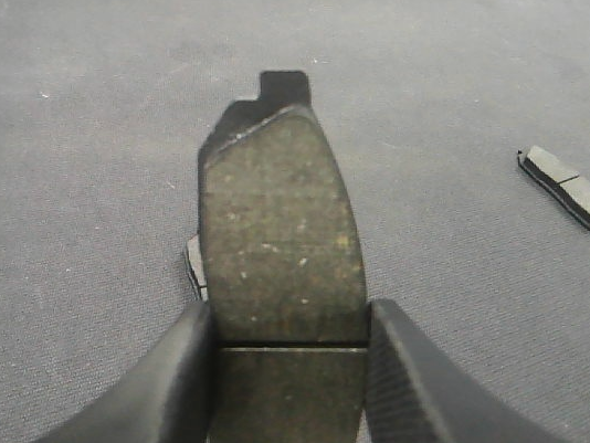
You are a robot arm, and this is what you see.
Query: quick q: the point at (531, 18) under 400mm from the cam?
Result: no
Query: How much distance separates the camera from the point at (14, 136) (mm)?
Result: 451mm
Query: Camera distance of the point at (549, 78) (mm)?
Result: 641mm
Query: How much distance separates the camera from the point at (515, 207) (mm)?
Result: 478mm
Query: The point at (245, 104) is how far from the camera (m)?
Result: 0.115m
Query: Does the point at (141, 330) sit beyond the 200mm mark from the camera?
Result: yes
